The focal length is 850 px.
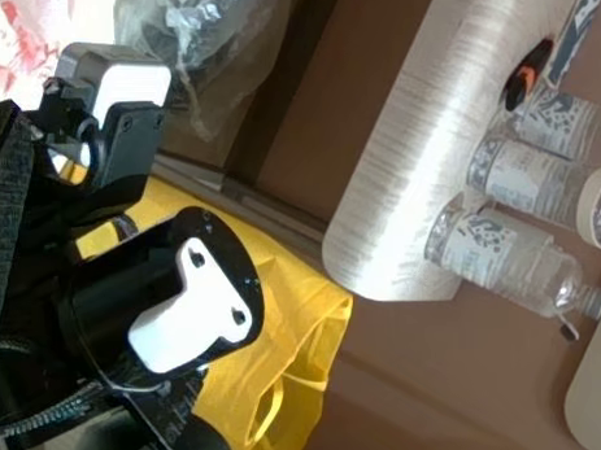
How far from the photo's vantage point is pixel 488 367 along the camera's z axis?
1081 mm

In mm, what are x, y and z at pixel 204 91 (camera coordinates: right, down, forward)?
(-111, -150, 944)

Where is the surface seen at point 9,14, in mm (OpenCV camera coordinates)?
(-178, -128, 503)

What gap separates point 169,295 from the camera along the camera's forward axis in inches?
11.58

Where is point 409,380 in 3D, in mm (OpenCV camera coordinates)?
(138, 202, 1116)

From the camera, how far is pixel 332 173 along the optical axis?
1.204 m

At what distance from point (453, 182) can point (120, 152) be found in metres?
0.565

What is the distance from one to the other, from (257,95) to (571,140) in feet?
1.548

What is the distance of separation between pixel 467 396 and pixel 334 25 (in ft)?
1.801

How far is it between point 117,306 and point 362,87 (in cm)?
94.8

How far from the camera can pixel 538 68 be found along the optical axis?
0.914 metres

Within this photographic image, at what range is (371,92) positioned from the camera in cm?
119.7

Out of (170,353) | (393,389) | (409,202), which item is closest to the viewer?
(170,353)

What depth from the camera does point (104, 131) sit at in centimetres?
32.3

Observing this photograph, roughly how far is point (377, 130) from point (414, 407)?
47.6 cm

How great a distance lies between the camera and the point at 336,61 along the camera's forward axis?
1216 mm

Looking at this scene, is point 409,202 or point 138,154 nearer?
point 138,154

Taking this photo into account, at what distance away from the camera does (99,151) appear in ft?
1.064

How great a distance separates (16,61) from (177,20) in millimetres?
361

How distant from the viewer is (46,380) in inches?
11.70

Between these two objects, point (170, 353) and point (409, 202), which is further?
point (409, 202)

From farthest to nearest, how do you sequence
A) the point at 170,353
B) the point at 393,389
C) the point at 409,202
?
the point at 393,389
the point at 409,202
the point at 170,353

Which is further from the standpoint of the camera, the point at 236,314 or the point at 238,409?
the point at 238,409
